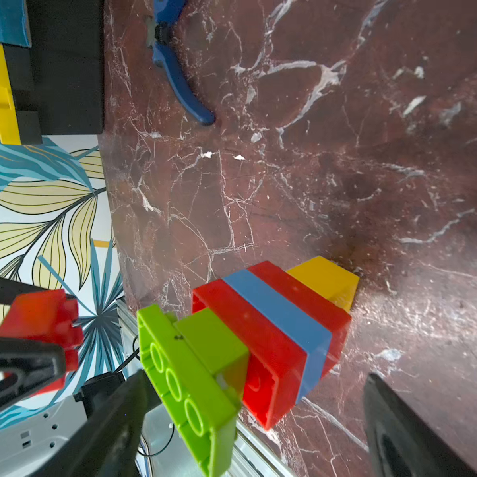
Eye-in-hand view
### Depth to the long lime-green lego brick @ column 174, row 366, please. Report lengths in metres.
0.103

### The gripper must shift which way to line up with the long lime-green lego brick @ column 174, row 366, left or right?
left

